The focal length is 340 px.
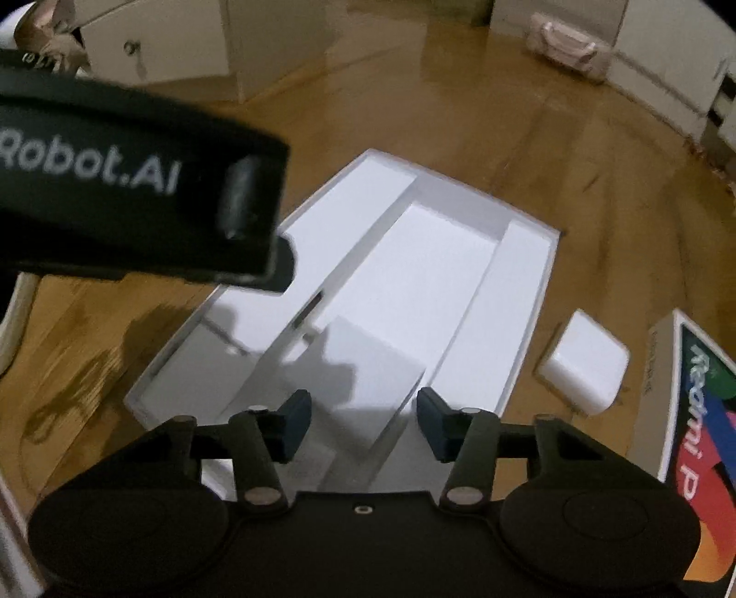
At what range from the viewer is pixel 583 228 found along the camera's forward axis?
0.951 feet

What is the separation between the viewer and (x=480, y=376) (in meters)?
0.171

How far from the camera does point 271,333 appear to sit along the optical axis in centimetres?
18.4

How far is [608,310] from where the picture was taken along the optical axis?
23.9 centimetres

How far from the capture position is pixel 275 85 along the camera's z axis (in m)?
0.427

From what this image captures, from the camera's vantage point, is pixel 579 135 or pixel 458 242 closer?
pixel 458 242

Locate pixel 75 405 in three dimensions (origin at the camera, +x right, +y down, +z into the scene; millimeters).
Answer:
(-206, 61, 176)

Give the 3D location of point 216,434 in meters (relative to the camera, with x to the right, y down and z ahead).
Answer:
(-0.040, 0.031, 0.084)

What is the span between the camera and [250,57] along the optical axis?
0.349m

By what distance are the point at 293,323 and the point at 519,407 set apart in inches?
5.81

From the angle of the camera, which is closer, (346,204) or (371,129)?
(346,204)

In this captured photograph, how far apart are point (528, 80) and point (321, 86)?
1.516 feet

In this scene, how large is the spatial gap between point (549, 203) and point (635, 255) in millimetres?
116

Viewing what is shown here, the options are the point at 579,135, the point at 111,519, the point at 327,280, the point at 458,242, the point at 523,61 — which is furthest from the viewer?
the point at 523,61

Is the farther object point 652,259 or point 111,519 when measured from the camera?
point 652,259

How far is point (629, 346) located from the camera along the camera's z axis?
22.2 cm

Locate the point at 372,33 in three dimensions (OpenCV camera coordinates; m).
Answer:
(0.023, -0.715, 0.633)

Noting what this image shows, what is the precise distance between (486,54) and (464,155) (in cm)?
57.9

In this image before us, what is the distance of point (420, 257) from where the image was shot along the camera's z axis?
0.251 metres

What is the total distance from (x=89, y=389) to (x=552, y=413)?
32.0cm

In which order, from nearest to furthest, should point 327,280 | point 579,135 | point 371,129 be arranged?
point 327,280 < point 371,129 < point 579,135

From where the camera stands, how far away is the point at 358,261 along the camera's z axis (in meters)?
0.236

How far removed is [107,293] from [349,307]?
0.670 ft
